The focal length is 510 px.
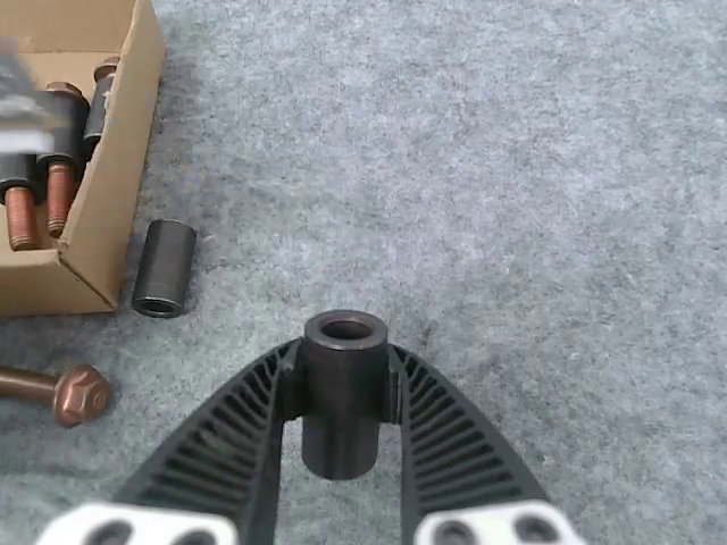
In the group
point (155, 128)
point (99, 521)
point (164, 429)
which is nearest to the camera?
point (99, 521)

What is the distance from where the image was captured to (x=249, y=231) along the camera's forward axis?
0.775 feet

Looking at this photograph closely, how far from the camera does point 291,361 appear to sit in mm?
121

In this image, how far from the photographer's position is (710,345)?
210mm

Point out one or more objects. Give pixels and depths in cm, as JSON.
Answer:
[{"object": "sleeve", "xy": [341, 420], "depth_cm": 12.1}]

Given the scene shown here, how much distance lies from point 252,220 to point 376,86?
114 millimetres

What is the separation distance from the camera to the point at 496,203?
25.0cm

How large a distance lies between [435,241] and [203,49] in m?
0.179

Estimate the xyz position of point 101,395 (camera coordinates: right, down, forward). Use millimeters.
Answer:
(-95, 46, 190)

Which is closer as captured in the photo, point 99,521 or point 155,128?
point 99,521

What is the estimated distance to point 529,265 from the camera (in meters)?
0.231

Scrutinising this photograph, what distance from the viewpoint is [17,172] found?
0.738 feet

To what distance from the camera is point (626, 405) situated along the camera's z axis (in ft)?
0.652

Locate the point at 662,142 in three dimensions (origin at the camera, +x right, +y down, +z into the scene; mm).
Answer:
(162, -68, 276)

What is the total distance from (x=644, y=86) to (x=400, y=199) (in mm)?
174

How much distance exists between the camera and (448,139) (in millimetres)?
273

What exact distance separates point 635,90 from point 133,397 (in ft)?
1.021

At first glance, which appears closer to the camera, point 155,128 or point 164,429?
point 164,429
